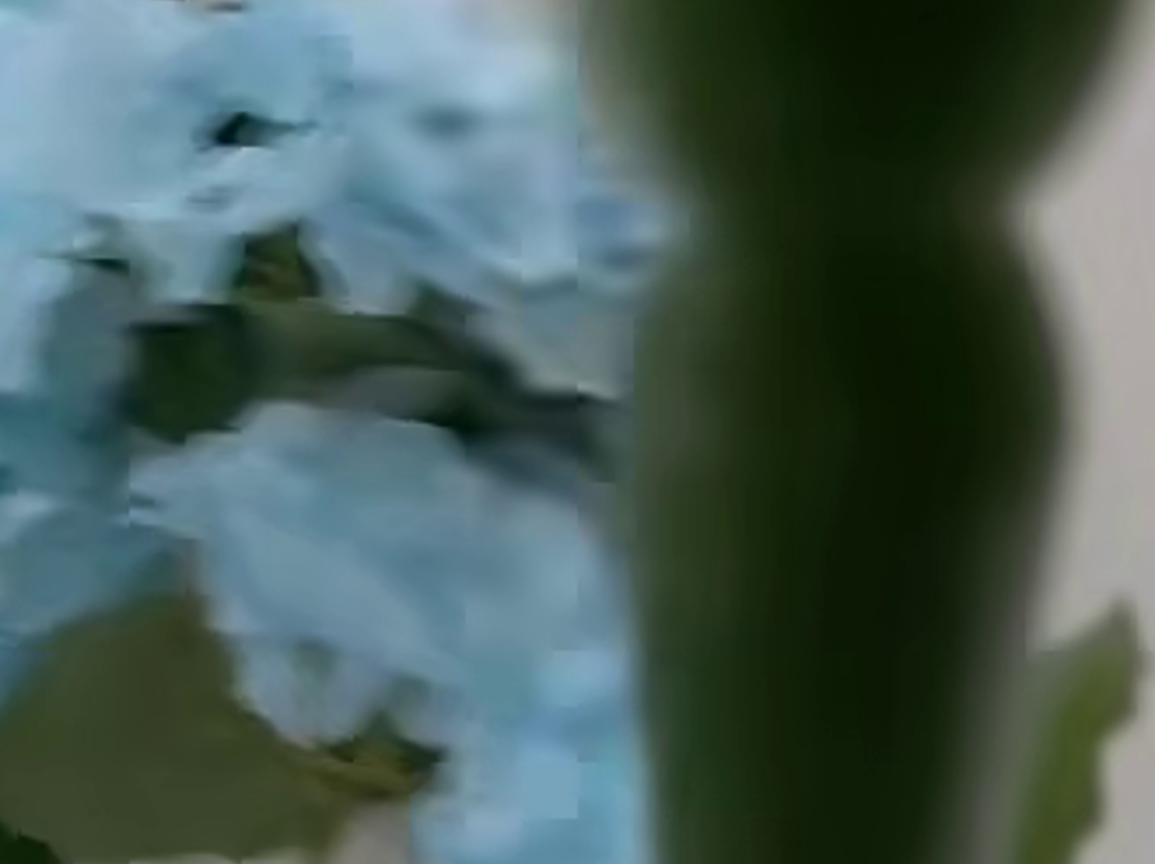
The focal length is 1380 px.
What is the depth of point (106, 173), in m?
0.293
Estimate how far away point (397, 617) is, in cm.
27.6
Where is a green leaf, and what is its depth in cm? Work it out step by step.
Pixel: (131, 732)
Opposite edges: (46, 648), (217, 856)
Apparent size = √((217 - 46)² + (856 - 648)²) = 269 px
Real size ≈ 7.7 cm
Depth = focal length · real size / apparent size = 1380 · 7.7 / 269 = 39.5 cm
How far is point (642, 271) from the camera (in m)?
0.277
